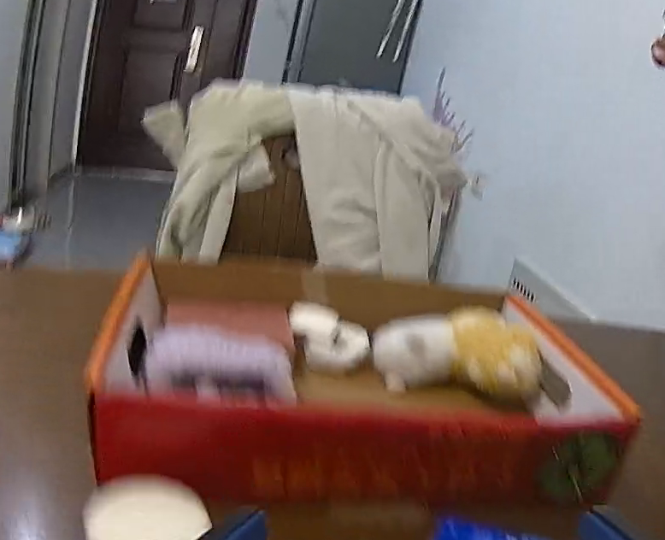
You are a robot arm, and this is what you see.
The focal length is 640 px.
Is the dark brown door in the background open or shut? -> The dark brown door looks shut.
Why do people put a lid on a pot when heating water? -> A lid keeps heat and steam in, so the water boils sooner.
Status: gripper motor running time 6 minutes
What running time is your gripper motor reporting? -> My gripper motor is reporting a running time of 6 minutes.
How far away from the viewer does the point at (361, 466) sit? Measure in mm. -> 336
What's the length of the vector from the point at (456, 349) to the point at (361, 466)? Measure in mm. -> 190
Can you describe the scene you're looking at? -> I'm looking across a brown table at a red cardboard box holding several soft-looking items, including a light purple one and a white and yellow one. Behind the table is a chair with a pale garment over it. Farther back there are a dark door and pale walls.
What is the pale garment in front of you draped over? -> It is draped over the back of a wooden chair.
